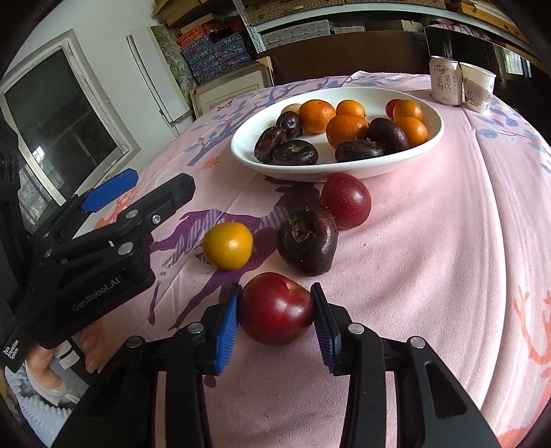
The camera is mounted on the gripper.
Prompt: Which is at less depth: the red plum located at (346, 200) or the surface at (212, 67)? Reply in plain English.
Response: Depth-wise, of the red plum located at (346, 200) and the surface at (212, 67), the nearer is the red plum located at (346, 200).

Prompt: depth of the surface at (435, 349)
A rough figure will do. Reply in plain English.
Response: Looking through the camera, the surface at (435, 349) is about 8 centimeters away.

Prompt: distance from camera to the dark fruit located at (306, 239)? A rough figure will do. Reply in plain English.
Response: The camera is separated from the dark fruit located at (306, 239) by 13 centimeters.

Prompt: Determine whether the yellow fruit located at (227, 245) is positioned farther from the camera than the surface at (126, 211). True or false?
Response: True

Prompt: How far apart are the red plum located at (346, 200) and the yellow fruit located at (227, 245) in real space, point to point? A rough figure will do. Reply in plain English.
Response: In the real scene, the red plum located at (346, 200) and the yellow fruit located at (227, 245) are separated by 8 centimeters, point to point.

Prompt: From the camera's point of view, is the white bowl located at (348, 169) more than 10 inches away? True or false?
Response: False

